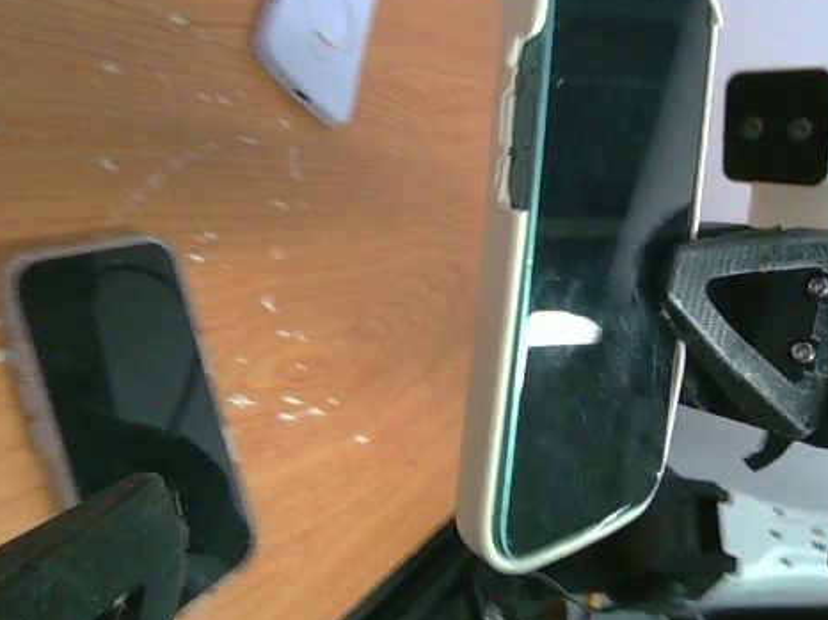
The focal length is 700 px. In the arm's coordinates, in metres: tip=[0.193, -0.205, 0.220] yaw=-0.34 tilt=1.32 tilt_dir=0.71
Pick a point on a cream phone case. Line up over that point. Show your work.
Cream phone case: at (498, 333)
Going straight down, the gripper lands: left of the picture
Gap right in the picture ≈ 0.031 m
Gap up in the picture ≈ 0.046 m
Picture right, in the arm's axes = (cos(yaw), sin(yaw)) = (cos(-0.34), sin(-0.34)) = (0.943, -0.333)
Picture up, in the arm's axes = (-sin(yaw), cos(yaw)) = (0.333, 0.943)
Move = gap right × picture right + gap up × picture up = 0.031 × (0.943, -0.333) + 0.046 × (0.333, 0.943) = (0.045, 0.033) m
New position = tip + move = (0.193, -0.205) + (0.045, 0.033) = (0.238, -0.172) m
Distance to move = √(0.045² + 0.033²) = 0.056 m
Lined up to begin with (within 0.02 m)? 0.056 ≥ 0.02, so no
